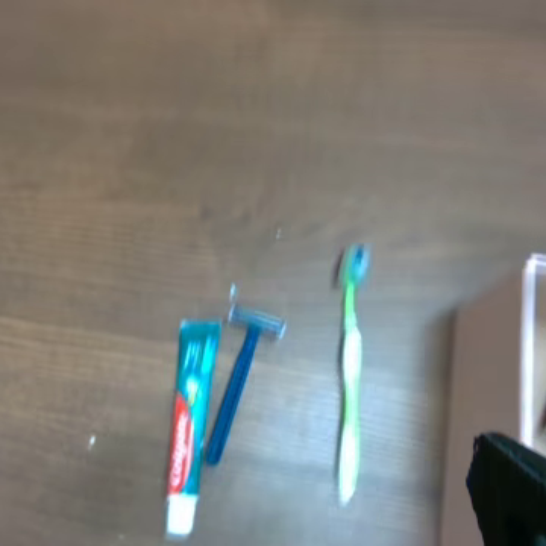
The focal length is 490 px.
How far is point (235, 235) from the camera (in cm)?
41.2
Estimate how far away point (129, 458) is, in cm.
35.1
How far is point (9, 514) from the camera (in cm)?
33.8
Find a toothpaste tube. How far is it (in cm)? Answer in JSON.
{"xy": [197, 332], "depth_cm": 37.7}
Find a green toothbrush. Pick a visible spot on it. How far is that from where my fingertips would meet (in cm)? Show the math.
Where the fingertips would meet: pixel (228, 448), depth ~ 9.5 cm
Green toothbrush: pixel (354, 270), depth ~ 39.1 cm
Ahead = object depth - fingertip depth = 39.1 - 9.5 = 29.6 cm
Right of the fingertips ~ 9.7 cm
Down from the fingertips ~ -3.7 cm
Straight-line distance = sqrt(ahead**2 + right**2 + down**2) = sqrt(29.6**2 + 9.7**2 + (-3.7)**2) = 31.4 cm
